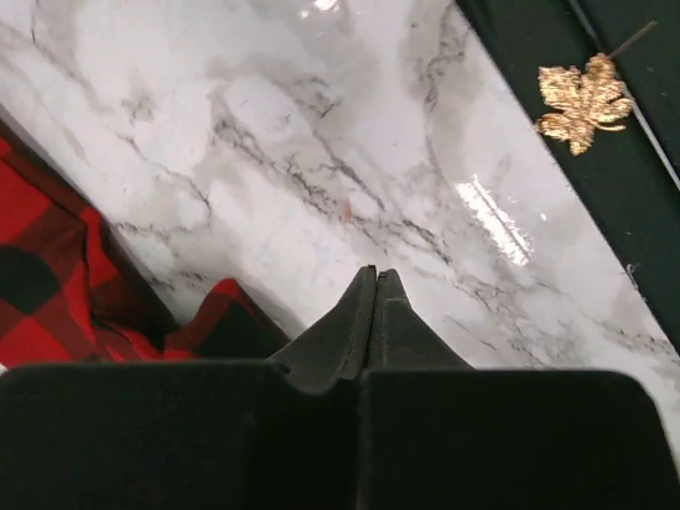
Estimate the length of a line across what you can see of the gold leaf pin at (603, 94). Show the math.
Physical size ~ 3.2 cm
Endpoints: (589, 59), (618, 130)
Size in the image = sqrt((618 - 589)**2 + (130 - 59)**2) = 77 px
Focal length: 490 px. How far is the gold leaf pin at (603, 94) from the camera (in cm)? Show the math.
Distance from the camera = focal length * physical size / size in the image = 490 * 3.2 / 77 = 20.4 cm
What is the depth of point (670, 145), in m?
0.201
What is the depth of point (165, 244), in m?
0.249
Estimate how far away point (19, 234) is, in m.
0.242
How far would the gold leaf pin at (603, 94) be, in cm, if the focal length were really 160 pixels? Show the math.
Distance from the camera = focal length * physical size / size in the image = 160 * 3.2 / 77 = 6.6 cm
